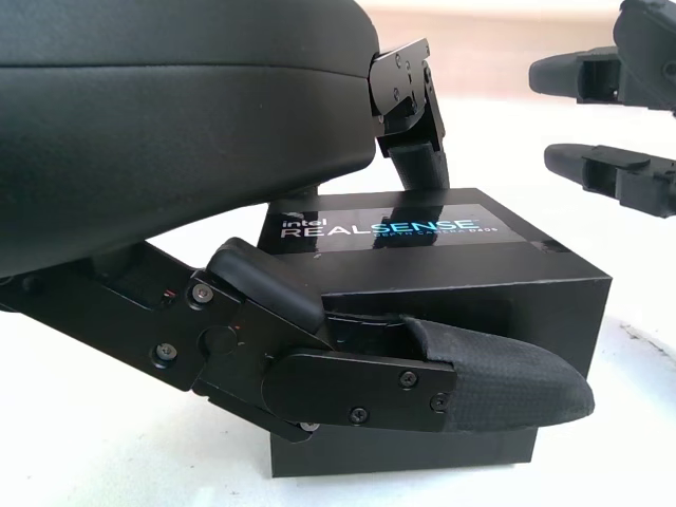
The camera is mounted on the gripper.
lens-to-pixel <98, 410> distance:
16 centimetres
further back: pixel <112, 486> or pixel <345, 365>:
Pixel <112, 486>
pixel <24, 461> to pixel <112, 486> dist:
3 centimetres
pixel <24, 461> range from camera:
14 centimetres
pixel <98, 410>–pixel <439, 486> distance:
13 centimetres
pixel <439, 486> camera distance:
14 centimetres
